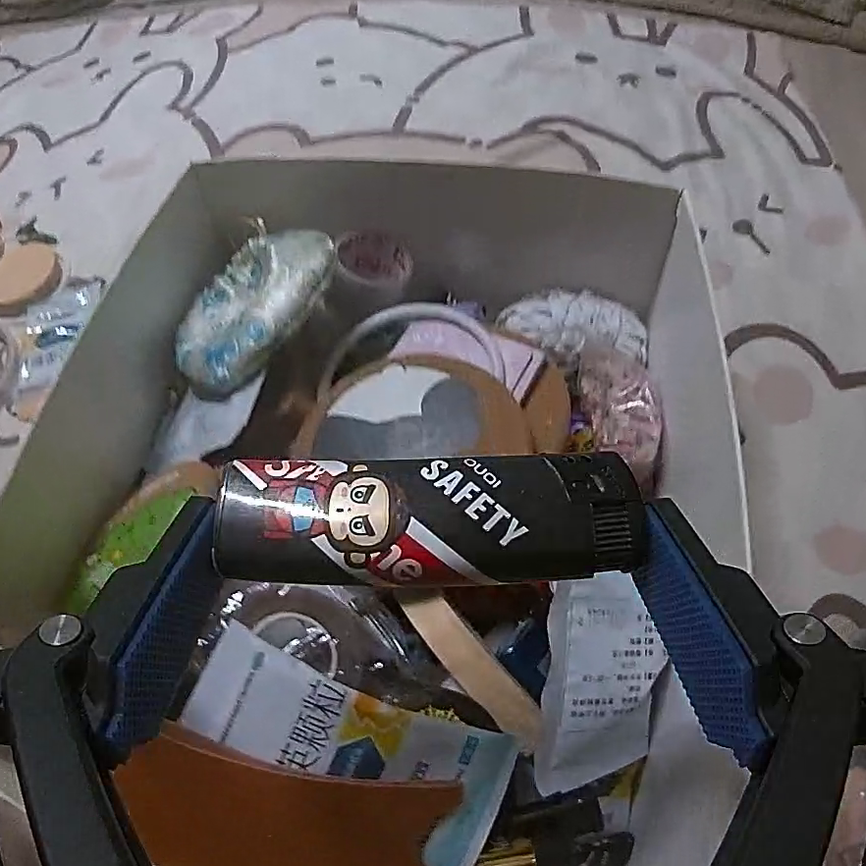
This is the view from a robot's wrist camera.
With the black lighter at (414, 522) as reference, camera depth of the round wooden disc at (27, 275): farther.
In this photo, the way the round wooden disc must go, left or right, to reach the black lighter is right.
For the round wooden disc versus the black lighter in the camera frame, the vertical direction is up.
